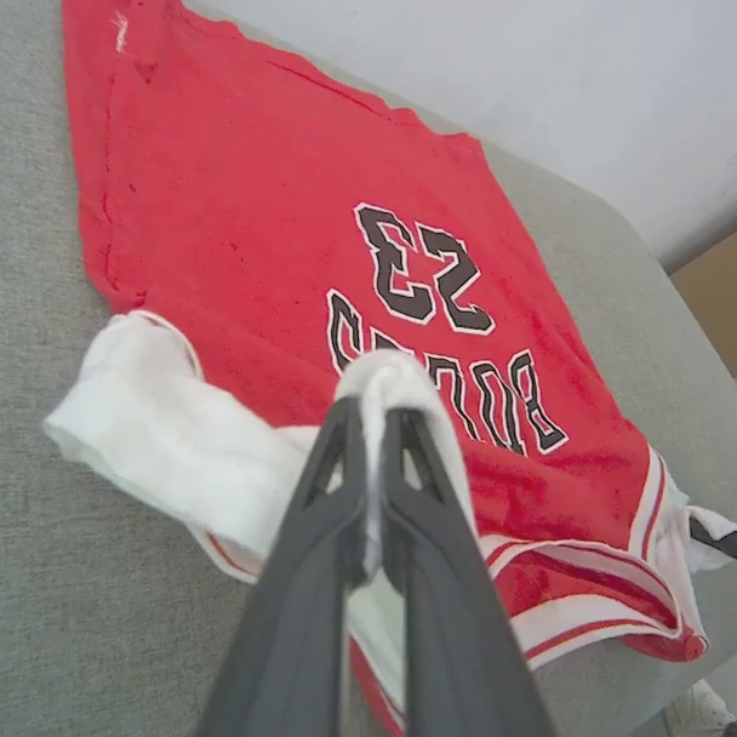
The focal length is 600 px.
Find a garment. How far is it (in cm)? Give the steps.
Position in the image: (304, 229)
Edges: (64, 31), (684, 555)
Size in pixels = sqrt((684 - 64)**2 + (555 - 31)**2) = 812 px
Real size ~ 43.8 cm
Distance = focal length * real size / size in pixels = 600 * 43.8 / 812 = 32.4 cm
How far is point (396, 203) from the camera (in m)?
0.368
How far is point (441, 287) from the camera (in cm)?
34.3
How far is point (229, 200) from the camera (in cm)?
27.4
